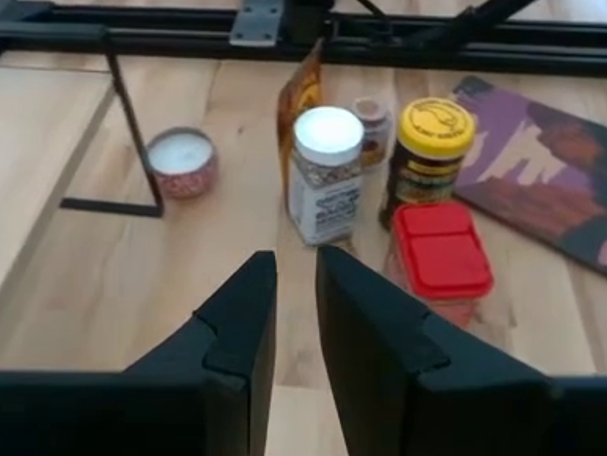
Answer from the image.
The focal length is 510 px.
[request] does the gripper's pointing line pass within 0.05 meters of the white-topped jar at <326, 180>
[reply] no
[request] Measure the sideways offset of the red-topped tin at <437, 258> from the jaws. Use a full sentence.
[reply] For the fingers to line up with the red-topped tin at <437, 258>, the hand should shift 0.095 meters right.
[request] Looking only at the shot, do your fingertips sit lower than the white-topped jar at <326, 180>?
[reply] Yes.
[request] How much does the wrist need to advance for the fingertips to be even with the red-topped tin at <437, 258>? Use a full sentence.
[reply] Looking down the gripper's axis, the fingertips are behind the red-topped tin at <437, 258> by 0.168 meters.
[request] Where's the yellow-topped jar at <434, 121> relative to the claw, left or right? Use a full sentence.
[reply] In the photo, the yellow-topped jar at <434, 121> is found to the right of the gripper.
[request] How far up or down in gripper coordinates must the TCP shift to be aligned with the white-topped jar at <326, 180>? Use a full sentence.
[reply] The up/down move of the end effector in its own frame that lines it up with the white-topped jar at <326, 180> is 0.060 meters down.
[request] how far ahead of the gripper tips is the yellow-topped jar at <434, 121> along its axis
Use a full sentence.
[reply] Along the gripper's pointing direction, the yellow-topped jar at <434, 121> lies ahead of the fingertips by 0.230 meters.
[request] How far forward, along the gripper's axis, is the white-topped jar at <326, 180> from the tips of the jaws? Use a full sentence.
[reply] Measured along the approach axis, the fingertips are short of the white-topped jar at <326, 180> by 0.227 meters.
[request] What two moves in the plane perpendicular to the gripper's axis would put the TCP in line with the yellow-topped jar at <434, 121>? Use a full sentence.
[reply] The in-plane displacement from the gripper axis to the yellow-topped jar at <434, 121> amounts to 0.106 meters right and 0.021 meters down.
